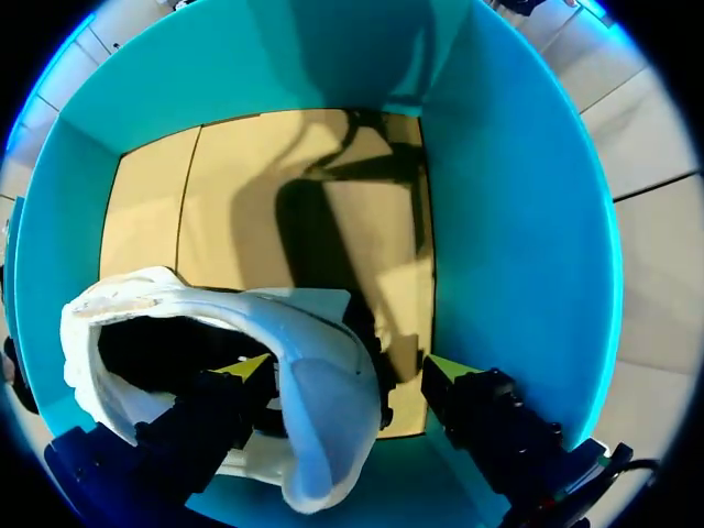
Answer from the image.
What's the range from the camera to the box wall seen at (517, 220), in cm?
7.7 cm
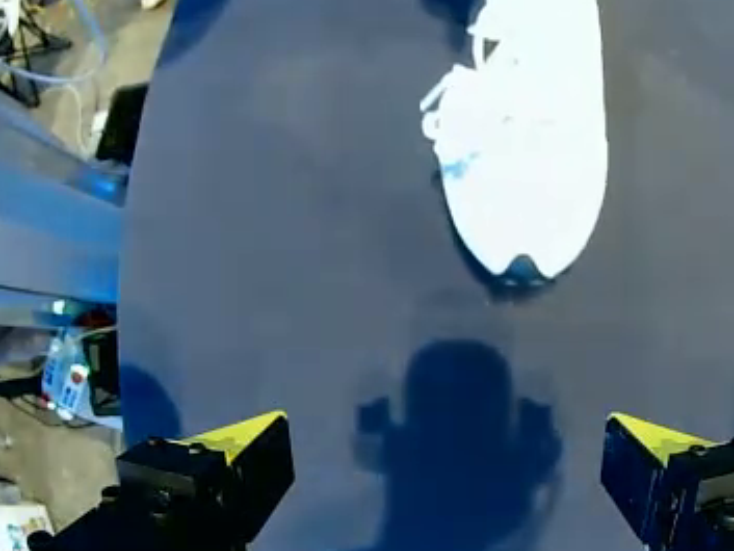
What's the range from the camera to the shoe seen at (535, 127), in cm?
21.3 cm
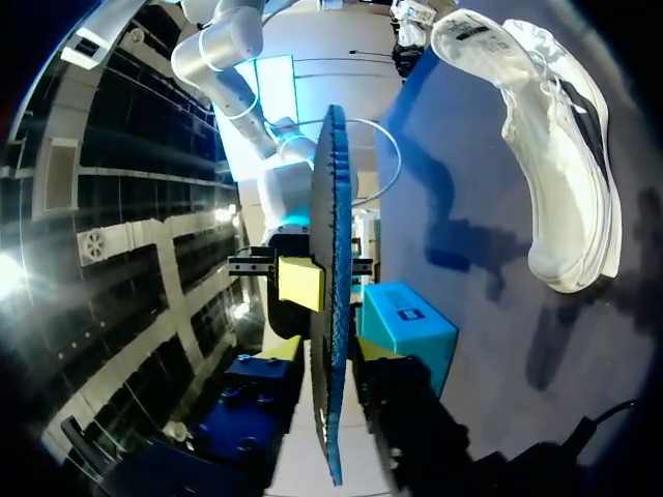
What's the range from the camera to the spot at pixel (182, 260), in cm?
388.4 cm
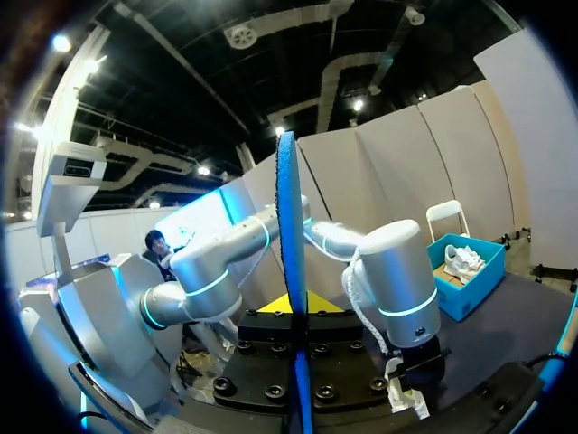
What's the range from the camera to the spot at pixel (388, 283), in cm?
21.4 cm
